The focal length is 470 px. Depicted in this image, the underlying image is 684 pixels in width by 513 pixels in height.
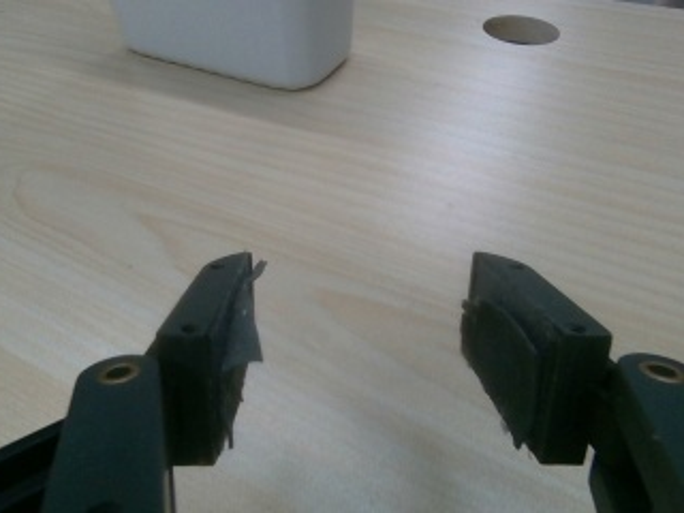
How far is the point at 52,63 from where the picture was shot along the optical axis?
281 mm

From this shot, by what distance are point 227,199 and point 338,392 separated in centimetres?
9.7

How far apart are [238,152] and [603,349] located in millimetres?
179

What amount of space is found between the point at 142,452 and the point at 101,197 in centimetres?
17.2

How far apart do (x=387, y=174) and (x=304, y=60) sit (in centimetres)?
8.9

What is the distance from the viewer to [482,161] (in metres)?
0.20

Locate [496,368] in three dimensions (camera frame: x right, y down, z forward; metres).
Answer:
(0.029, 0.021, 0.088)

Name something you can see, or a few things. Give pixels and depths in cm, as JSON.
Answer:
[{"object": "tabletop", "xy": [520, 28], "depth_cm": 31.6}, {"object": "tub", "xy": [236, 37], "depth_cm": 24.3}]

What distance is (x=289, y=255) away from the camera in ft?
0.56

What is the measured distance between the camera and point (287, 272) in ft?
0.54

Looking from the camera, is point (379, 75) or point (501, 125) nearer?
point (501, 125)

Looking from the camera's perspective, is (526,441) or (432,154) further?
(432,154)

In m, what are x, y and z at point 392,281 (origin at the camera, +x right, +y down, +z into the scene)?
(0.017, 0.008, 0.161)

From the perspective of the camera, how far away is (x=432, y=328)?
148mm

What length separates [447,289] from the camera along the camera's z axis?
15.9 cm

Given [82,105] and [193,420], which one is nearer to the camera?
[193,420]

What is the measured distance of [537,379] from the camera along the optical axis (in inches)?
2.96

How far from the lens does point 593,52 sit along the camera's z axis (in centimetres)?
27.6
